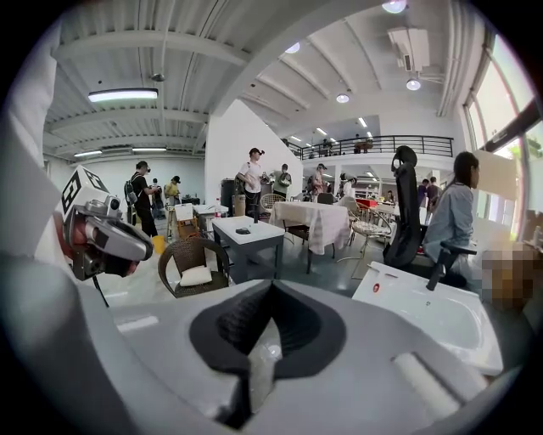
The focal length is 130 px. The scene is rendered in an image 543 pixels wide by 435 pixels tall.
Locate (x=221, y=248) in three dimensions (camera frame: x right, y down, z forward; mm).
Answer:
(-457, 287, 1074)

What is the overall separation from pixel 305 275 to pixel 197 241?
1085mm

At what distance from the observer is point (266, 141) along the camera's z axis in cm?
372.1

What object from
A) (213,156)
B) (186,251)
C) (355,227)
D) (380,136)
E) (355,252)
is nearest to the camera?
(186,251)

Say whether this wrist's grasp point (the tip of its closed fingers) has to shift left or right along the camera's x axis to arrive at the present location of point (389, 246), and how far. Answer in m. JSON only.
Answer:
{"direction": "right", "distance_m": 0.872}

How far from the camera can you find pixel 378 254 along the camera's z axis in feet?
5.300

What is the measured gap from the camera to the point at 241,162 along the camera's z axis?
315.4cm

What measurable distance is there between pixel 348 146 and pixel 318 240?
6.400 meters

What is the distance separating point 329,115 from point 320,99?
946 mm

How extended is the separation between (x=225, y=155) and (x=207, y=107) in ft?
3.817

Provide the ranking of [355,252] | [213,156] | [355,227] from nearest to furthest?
[355,227], [355,252], [213,156]

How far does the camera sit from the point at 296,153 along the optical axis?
274.92 inches

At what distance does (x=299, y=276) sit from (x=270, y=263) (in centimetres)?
32.3

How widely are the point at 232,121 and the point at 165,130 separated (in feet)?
7.275

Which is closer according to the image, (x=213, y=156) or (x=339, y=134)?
(x=213, y=156)

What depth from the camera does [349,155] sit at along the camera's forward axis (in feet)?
16.915

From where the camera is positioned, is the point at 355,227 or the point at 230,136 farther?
the point at 230,136

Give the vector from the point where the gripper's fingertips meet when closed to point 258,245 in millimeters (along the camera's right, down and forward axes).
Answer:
(-96, 157, 804)

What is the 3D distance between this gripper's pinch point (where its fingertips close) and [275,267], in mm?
1055

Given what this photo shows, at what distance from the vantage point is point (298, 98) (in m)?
5.054

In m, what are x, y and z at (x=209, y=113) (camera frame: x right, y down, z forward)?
(-1.358, -2.226, 2.182)

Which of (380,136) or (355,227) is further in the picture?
(380,136)

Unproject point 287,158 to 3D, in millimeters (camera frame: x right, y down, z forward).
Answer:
(535, -2115, 4465)

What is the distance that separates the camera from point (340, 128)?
544.5cm

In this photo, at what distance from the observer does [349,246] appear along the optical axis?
1.892 metres

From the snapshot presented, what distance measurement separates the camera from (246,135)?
312.9cm

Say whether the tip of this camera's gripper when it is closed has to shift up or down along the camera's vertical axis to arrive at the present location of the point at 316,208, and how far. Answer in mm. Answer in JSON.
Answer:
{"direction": "up", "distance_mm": 117}
